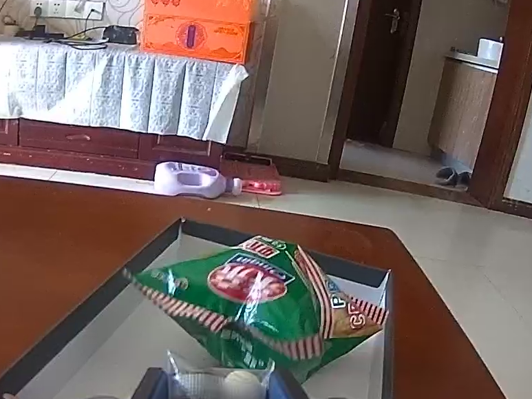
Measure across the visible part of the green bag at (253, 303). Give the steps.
Real size ≈ 15.0 cm
Opposite edges: (131, 282), (380, 326)
Size in the image = √((380 − 131)² + (326 − 282)²) = 253 px
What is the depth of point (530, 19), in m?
2.10
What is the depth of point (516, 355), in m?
1.24
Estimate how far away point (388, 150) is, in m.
3.40
